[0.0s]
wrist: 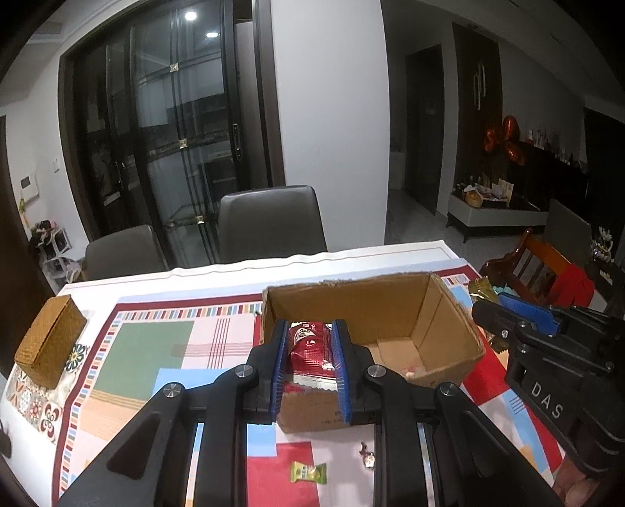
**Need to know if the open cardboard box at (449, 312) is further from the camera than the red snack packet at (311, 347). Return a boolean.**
True

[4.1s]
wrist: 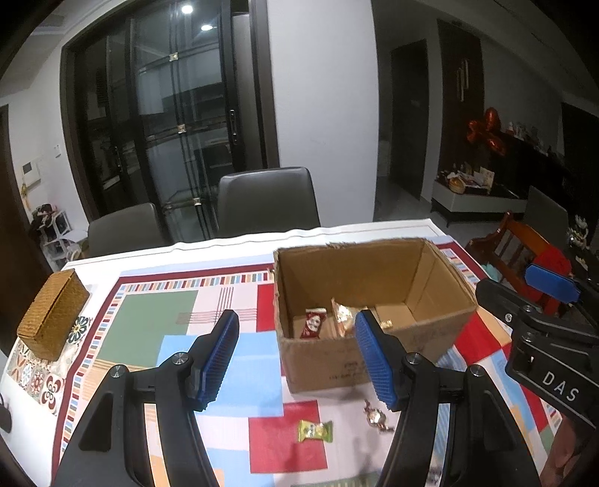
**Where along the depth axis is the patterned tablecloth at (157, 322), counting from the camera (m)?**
0.395

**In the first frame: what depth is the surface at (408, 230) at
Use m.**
2.269

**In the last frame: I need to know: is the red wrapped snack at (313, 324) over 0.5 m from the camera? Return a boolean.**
False

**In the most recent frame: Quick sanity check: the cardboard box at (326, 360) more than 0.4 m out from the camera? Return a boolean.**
False

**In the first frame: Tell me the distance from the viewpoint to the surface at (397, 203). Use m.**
2.888

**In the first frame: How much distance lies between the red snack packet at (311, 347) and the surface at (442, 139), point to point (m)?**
2.825

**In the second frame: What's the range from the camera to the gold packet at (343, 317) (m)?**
0.333

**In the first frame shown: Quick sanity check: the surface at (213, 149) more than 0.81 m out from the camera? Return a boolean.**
True

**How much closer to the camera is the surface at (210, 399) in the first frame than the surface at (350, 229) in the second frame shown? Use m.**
0.583

